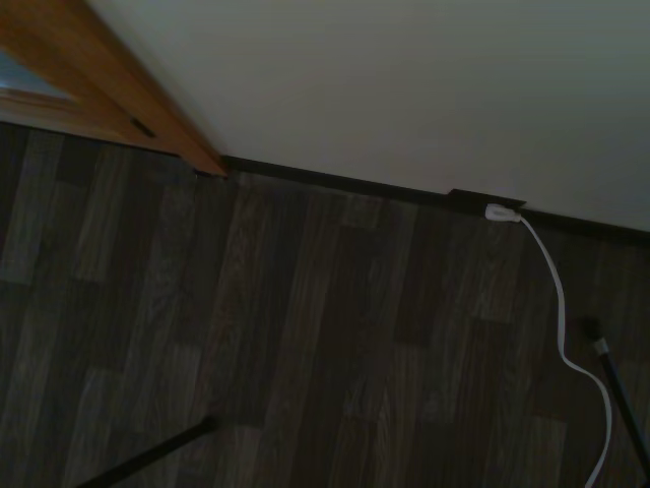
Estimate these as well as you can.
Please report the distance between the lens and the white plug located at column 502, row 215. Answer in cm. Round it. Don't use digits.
one hundred twenty-three centimetres
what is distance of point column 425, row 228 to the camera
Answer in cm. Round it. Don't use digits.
one hundred thirty-three centimetres
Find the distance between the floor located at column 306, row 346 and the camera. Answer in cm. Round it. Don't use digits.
one hundred thirty-two centimetres
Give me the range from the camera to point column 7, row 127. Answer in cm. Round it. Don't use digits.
one hundred thirty-six centimetres
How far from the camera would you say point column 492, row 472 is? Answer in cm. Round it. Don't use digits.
one hundred thirty centimetres
